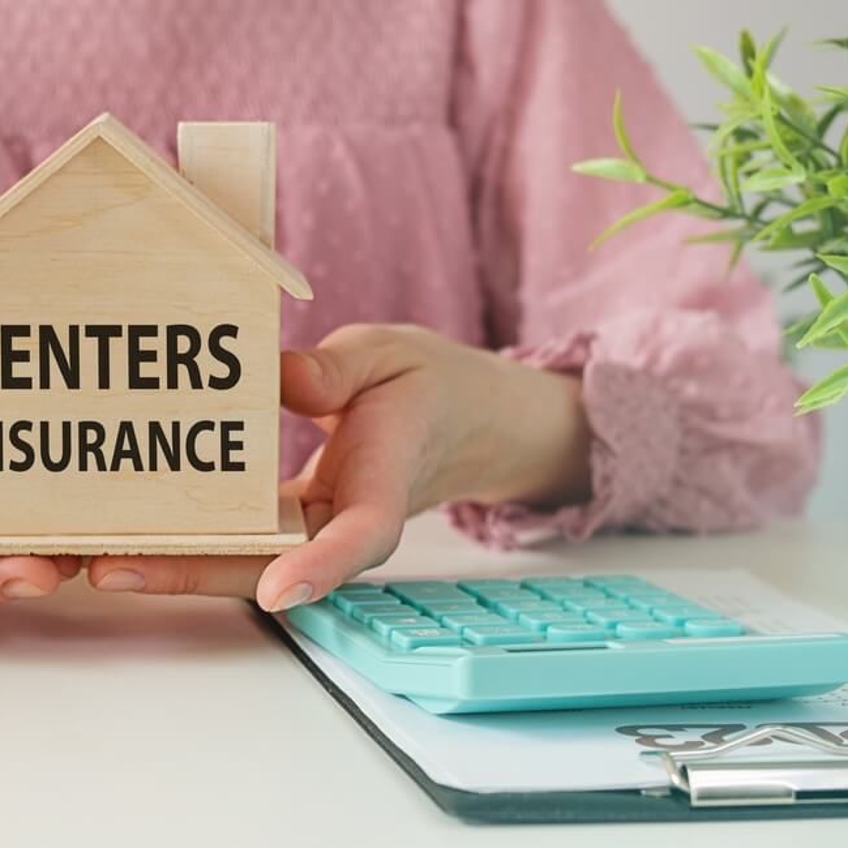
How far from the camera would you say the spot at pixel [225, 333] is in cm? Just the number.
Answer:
64.7
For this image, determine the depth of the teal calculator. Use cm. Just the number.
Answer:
58.8
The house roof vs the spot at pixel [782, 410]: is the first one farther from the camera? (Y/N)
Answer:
N
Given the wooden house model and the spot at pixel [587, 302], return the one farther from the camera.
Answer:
spot at pixel [587, 302]
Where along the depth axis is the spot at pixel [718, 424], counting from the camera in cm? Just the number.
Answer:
86.4
